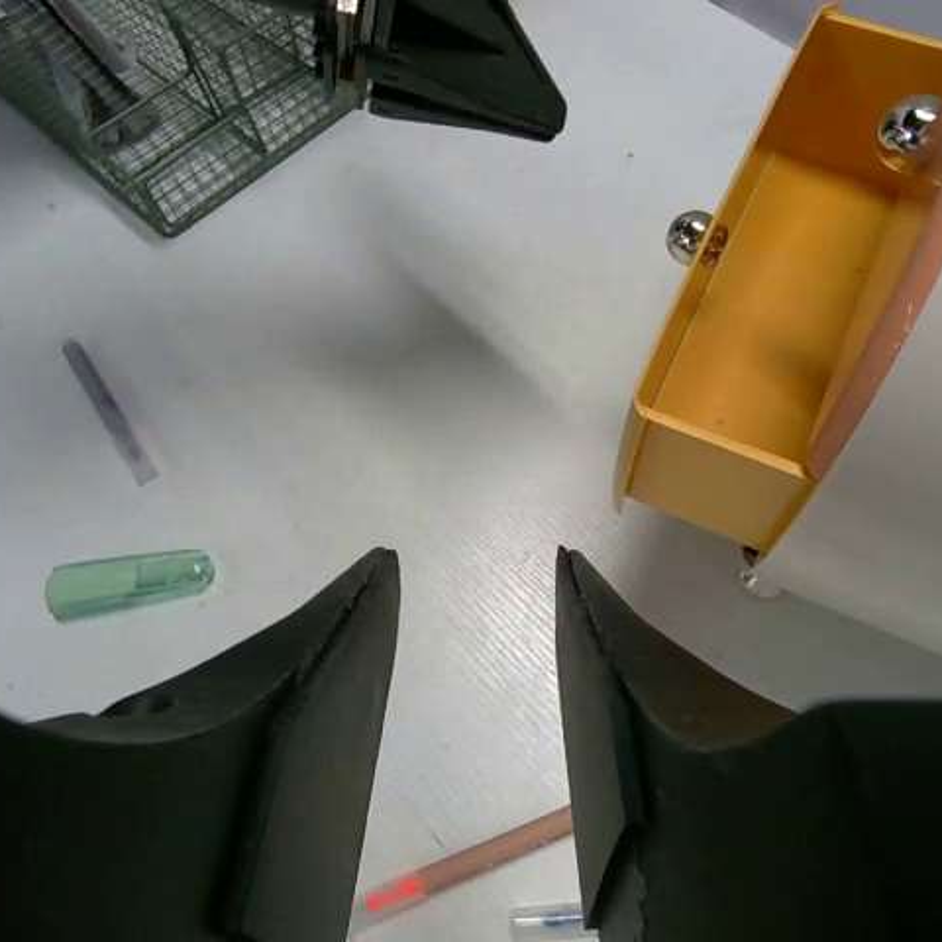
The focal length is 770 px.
[request] Distance, please: fingertips to the green tube.
[reply] roughly 31.9 centimetres
